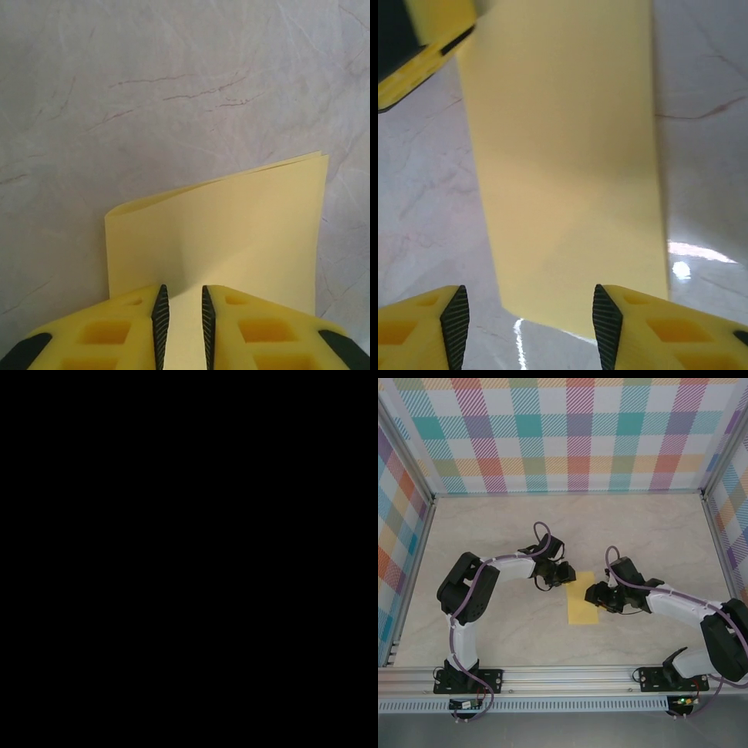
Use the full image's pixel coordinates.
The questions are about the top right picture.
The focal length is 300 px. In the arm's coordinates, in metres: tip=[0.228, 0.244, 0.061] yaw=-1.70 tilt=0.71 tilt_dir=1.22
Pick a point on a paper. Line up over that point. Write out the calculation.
Paper: pixel (568, 154)
Spot straight below the gripper: (607, 237)
Error right in the image ≈ -0.021 m
Error up in the image ≈ 0.034 m
Image right, in the arm's axes = (cos(yaw), sin(yaw)) = (cos(-1.70), sin(-1.70)) = (-0.129, -0.992)
Image up, in the arm's axes = (-sin(yaw), cos(yaw)) = (0.992, -0.129)
Move = error right × image right + error up × image up = -0.021 × (-0.129, -0.992) + 0.034 × (0.992, -0.129) = (0.036, 0.016) m
Goal = tip + move = (0.228, 0.244) + (0.036, 0.016) = (0.264, 0.260) m
Distance to move = √(0.036² + 0.016²) = 0.039 m
Already lined up (within 0.02 m)? 0.039 ≥ 0.02, so no
